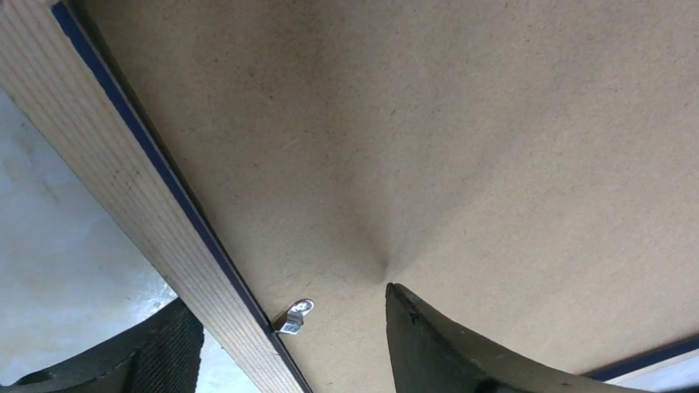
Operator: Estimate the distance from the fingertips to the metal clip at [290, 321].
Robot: 1.4 cm.
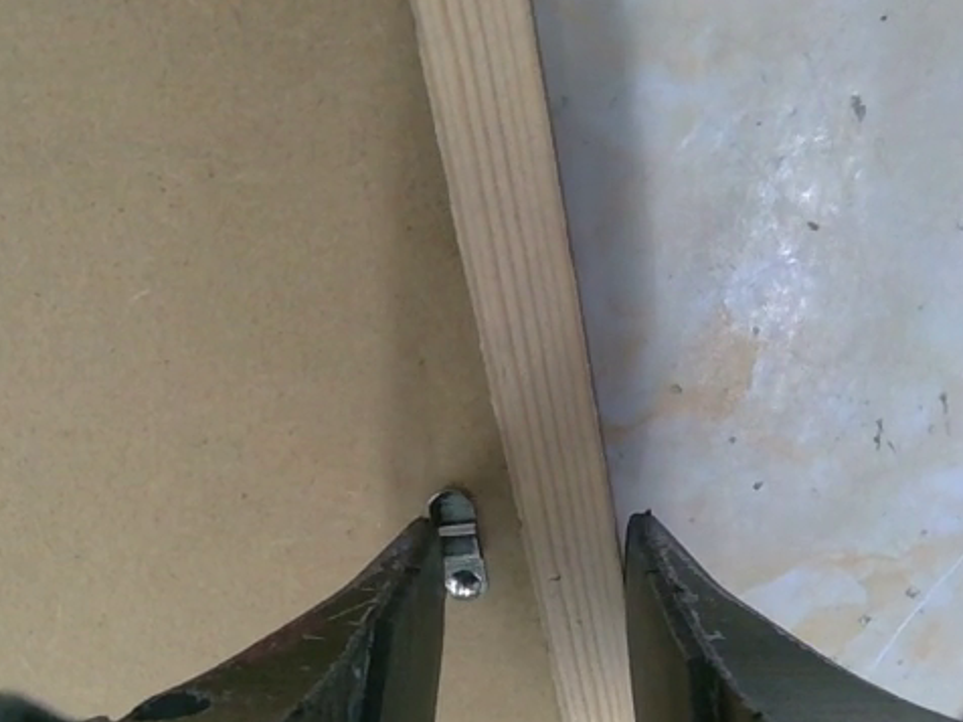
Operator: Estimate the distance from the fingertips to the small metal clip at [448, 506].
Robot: 1.5 cm.
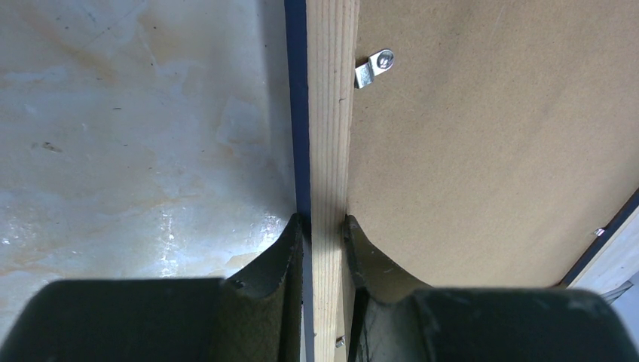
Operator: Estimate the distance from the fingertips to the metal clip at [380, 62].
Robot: 7.3 cm.
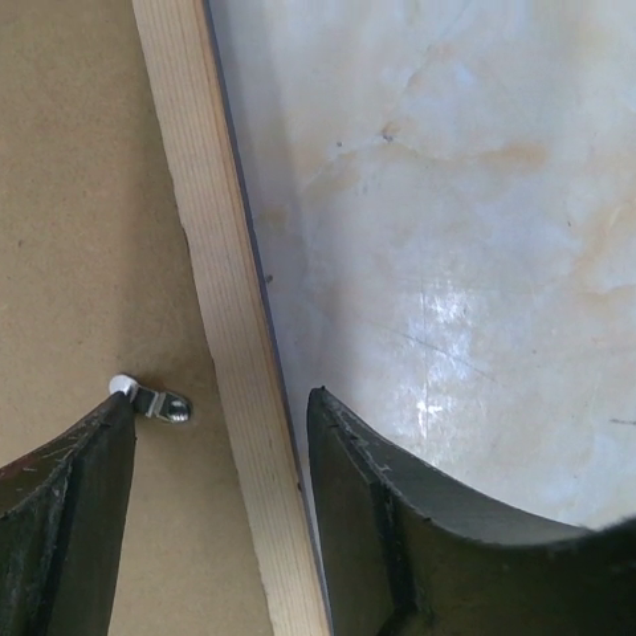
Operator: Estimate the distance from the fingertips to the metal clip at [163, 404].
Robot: 1.9 cm.
